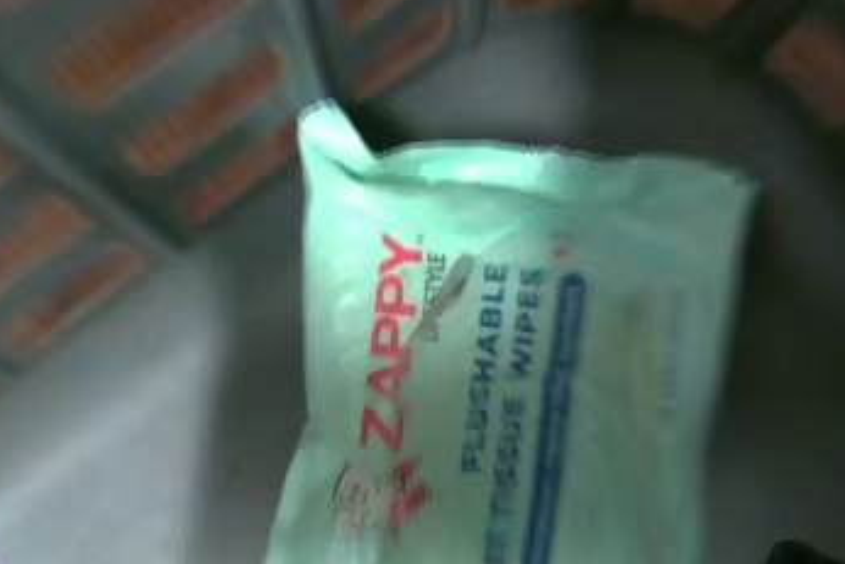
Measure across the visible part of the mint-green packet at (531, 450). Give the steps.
True size ≈ 7.0 cm
Edge pixels: (309, 425), (700, 470)
Size in the image = √((700 − 309)² + (470 − 425)²) = 394 px
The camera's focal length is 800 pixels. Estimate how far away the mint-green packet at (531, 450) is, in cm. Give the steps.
Depth = focal length × true size ÷ size in the image = 800 × 7.0 ÷ 394 = 14.2 cm
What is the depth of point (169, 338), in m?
0.15
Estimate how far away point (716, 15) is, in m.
0.15
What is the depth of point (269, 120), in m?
0.13
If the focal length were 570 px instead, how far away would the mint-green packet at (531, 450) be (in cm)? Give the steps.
Depth = focal length × true size ÷ size in the image = 570 × 7.0 ÷ 394 = 10.1 cm
